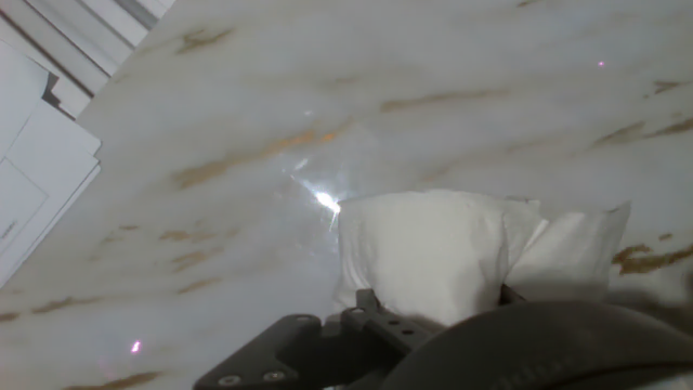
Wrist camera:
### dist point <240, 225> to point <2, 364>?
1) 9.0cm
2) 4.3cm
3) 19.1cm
3)

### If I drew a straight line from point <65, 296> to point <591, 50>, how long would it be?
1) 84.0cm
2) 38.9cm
2)

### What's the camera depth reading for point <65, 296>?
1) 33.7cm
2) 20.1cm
1)

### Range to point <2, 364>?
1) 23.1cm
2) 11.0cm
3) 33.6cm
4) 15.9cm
3)

